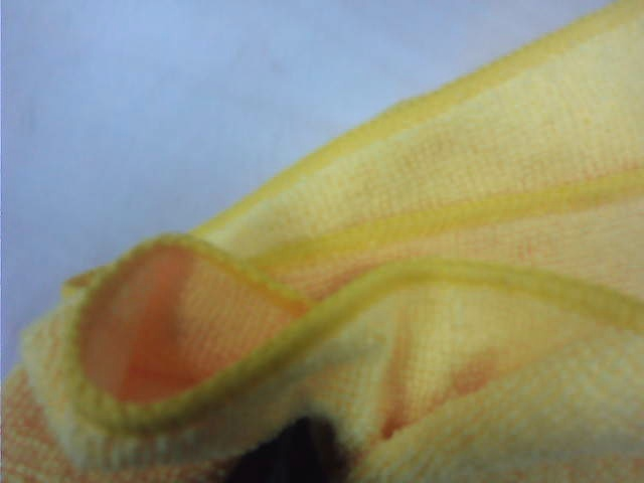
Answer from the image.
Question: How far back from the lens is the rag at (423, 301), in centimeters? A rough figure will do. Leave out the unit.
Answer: 10

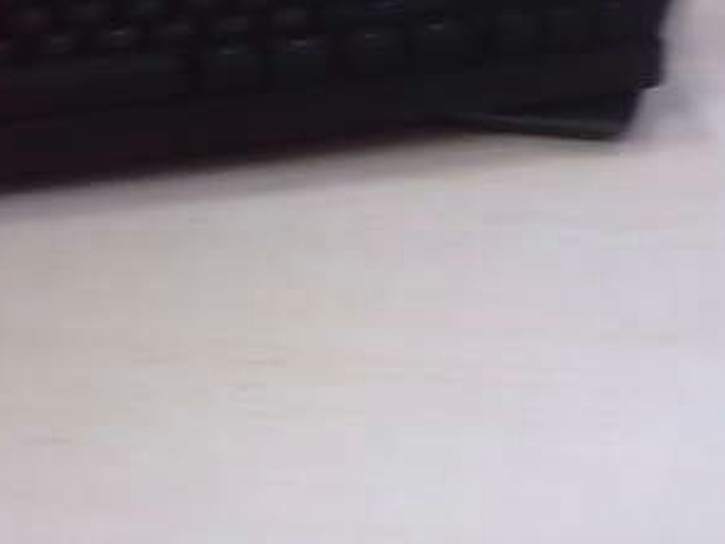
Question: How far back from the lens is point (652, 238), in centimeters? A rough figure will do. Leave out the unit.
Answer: 36

